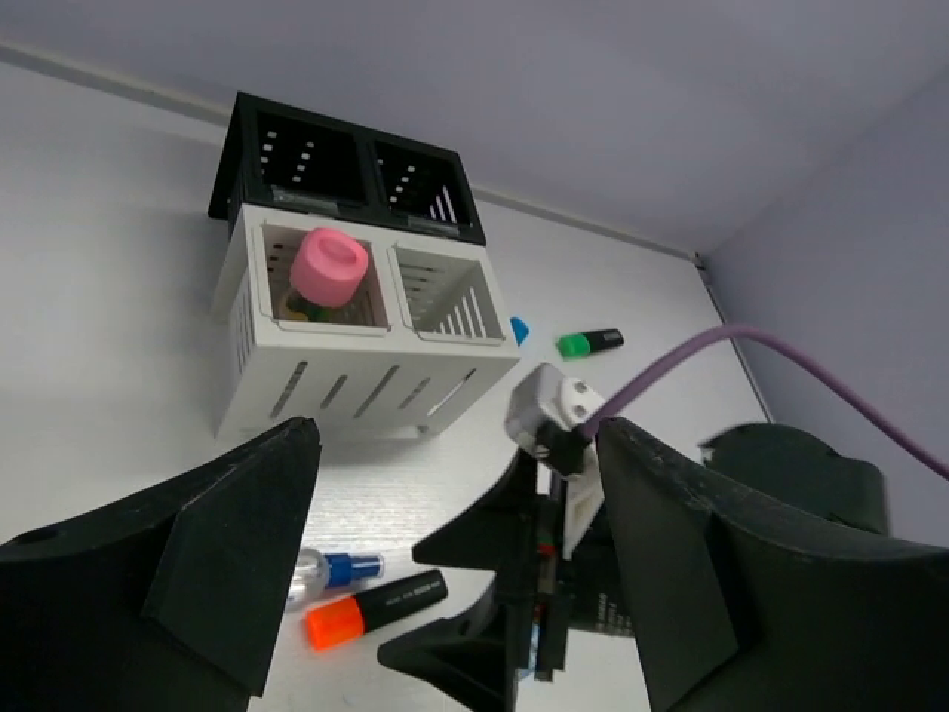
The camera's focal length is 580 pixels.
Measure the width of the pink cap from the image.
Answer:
3.9 centimeters
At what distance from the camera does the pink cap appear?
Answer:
35.0 centimeters
